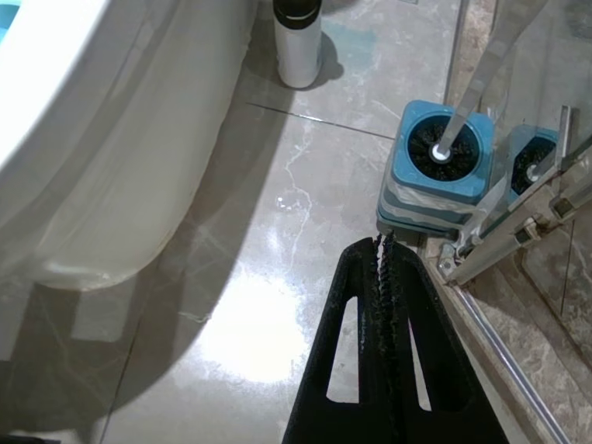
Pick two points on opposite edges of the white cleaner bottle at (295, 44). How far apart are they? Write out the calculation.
Physical span ≈ 5.7 cm
Edges: (276, 44), (320, 44)
Span in pixels = 320 - 276 = 44 px
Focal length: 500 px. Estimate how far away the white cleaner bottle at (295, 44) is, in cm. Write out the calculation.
Depth = focal length · physical span / span in pixels = 500 · 5.7 / 44 = 64.8 cm
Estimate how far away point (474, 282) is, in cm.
62.2
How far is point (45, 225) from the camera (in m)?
0.36
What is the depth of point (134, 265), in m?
0.64
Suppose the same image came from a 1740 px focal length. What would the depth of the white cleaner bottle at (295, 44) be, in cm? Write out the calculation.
Depth = focal length · physical span / span in pixels = 1740 · 5.7 / 44 = 225.4 cm
